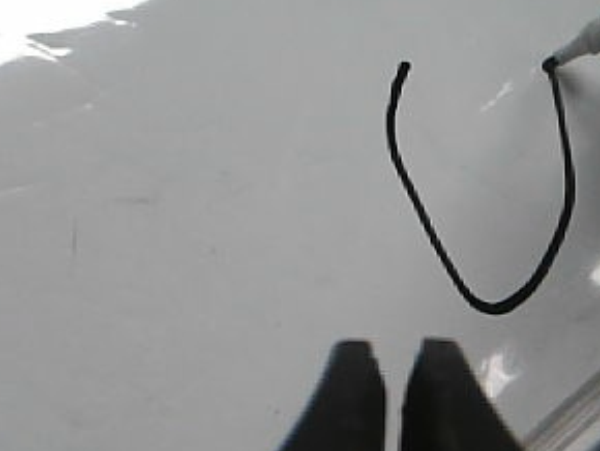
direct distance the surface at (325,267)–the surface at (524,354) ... 80 millimeters.
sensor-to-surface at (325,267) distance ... 319 millimeters.
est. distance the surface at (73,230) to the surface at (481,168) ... 149 millimeters.
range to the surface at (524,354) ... 347 millimeters.
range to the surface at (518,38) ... 388 millimeters.
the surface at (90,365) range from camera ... 277 millimeters.
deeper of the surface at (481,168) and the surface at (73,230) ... The surface at (481,168).
